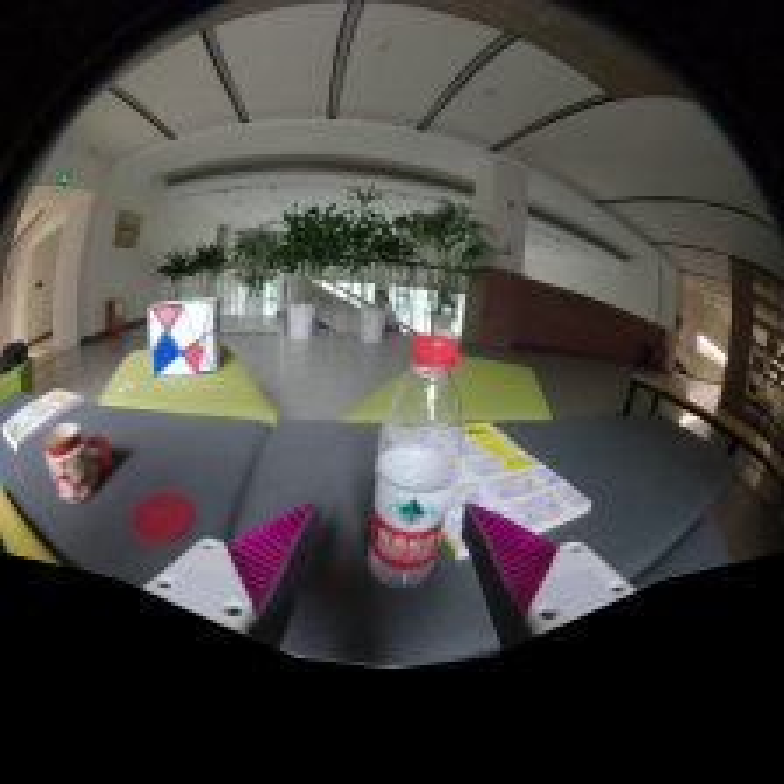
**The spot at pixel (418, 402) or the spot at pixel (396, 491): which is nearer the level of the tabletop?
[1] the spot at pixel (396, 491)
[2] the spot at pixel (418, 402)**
[1] the spot at pixel (396, 491)

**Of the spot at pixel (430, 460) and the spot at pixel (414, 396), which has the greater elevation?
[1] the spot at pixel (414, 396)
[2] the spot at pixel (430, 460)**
[1] the spot at pixel (414, 396)

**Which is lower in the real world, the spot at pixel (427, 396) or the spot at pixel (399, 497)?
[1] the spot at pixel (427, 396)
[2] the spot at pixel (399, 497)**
[2] the spot at pixel (399, 497)

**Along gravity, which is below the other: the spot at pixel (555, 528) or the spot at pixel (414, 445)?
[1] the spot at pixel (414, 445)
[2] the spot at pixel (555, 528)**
[2] the spot at pixel (555, 528)

